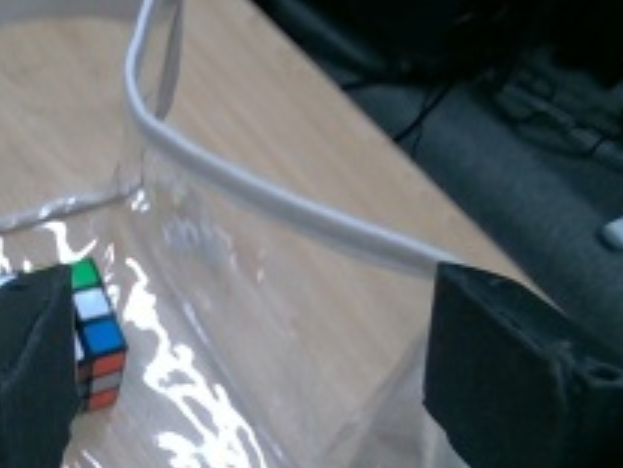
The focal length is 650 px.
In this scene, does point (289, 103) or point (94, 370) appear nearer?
point (94, 370)

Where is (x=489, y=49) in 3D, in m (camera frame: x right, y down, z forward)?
(0.452, -0.480, 1.835)

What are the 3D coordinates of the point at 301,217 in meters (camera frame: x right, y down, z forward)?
(-0.003, -0.004, 0.165)

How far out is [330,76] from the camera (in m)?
1.740

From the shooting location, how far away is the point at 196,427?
1.077 ft

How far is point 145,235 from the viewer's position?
0.395 metres

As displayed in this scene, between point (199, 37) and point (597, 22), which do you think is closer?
point (199, 37)

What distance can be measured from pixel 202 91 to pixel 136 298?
0.203 m

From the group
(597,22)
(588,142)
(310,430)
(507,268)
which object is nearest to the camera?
(310,430)

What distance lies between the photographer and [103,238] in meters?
0.383

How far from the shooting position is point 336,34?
177.0cm

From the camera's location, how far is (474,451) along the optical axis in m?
0.092

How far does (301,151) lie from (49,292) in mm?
418

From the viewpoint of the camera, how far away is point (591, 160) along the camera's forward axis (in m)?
1.857

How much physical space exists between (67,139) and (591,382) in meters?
0.410

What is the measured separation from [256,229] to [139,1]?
7.19 inches

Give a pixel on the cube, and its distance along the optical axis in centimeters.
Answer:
(97,334), 27.8 centimeters

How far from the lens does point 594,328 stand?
1.447 meters
